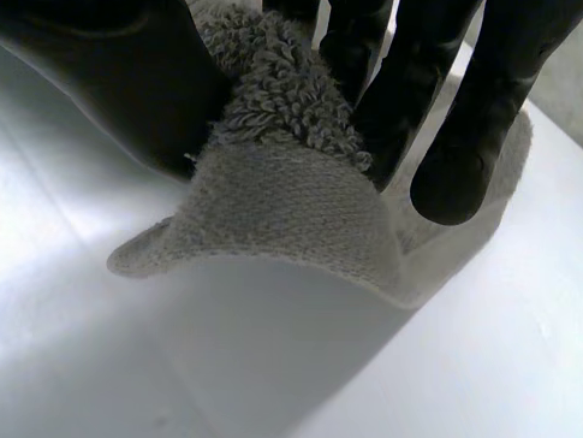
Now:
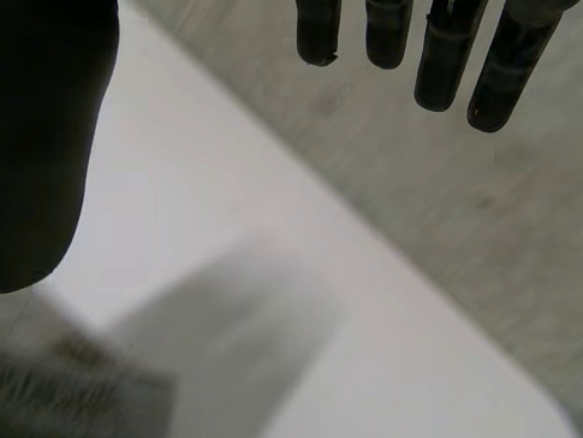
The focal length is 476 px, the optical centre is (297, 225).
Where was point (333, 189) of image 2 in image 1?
[556, 123]
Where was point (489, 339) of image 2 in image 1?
out of view
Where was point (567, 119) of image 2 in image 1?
out of view
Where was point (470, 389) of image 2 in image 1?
out of view
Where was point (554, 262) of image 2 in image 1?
out of view
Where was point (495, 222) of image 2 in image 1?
out of view
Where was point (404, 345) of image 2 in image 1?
out of view
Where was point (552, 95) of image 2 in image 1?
out of view
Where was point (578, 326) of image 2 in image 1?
out of view
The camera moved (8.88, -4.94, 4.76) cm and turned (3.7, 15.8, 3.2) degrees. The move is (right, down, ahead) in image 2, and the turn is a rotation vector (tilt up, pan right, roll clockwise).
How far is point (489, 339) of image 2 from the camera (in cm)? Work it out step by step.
In image 1: out of view, so can't triangulate
Depth ≈ 52.3 cm
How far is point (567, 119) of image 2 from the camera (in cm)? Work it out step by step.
In image 1: out of view, so can't triangulate
Depth ≈ 44.4 cm
